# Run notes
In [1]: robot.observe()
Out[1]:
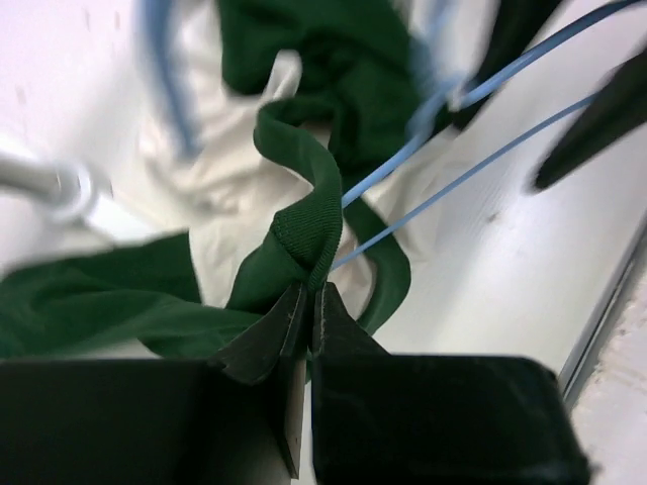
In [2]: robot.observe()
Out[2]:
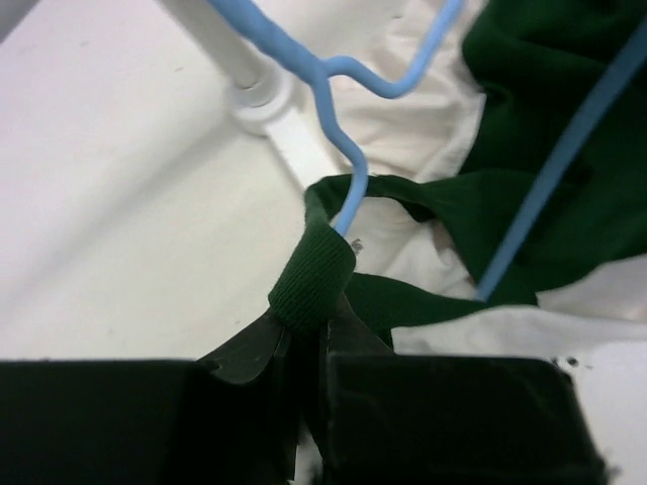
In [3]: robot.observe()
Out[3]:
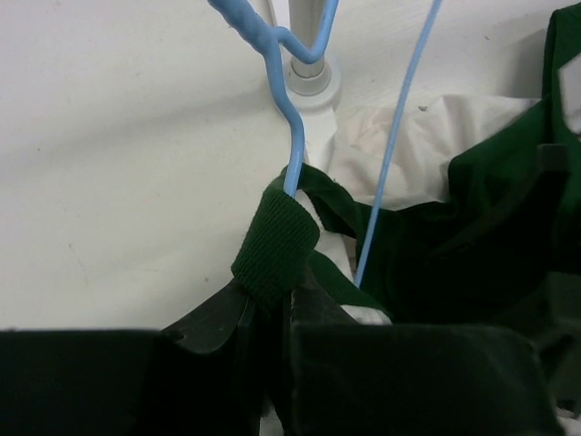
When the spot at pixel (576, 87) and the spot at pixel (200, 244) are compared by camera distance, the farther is the spot at pixel (200, 244).
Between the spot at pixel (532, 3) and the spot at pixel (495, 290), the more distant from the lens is the spot at pixel (532, 3).
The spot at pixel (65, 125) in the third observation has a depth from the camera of 34.6 cm.
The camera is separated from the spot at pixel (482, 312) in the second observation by 22.3 cm.
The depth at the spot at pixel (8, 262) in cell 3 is 33.4 cm.
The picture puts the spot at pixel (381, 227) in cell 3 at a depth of 25.9 cm.
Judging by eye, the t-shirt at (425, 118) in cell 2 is 24.6 cm from the camera.
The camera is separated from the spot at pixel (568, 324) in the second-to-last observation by 21.5 cm.
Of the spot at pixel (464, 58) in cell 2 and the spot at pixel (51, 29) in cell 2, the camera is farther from the spot at pixel (51, 29) in cell 2.
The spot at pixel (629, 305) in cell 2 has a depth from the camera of 20.4 cm.
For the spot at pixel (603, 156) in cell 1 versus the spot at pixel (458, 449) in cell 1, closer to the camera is the spot at pixel (458, 449) in cell 1.
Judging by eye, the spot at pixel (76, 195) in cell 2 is 35.5 cm from the camera.
